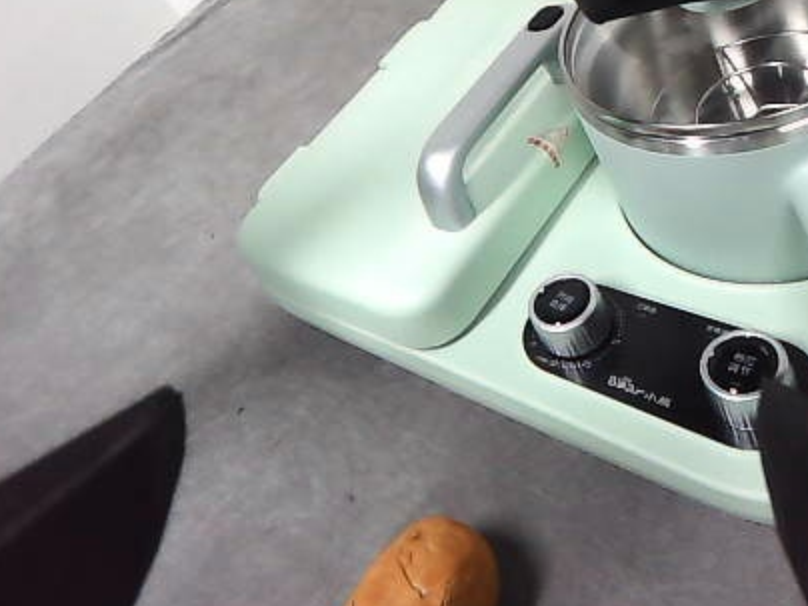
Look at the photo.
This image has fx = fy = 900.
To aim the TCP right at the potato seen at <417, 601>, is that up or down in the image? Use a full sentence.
From the wrist cam's viewpoint, getting the tool on the potato seen at <417, 601> means going down.

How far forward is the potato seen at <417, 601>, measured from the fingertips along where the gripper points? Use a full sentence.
The forward distance from the fingertips along the tool axis to the potato seen at <417, 601> is 0.172 m.

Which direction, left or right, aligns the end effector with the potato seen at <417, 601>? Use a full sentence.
With the gripper as reference, the potato seen at <417, 601> sits to the left.

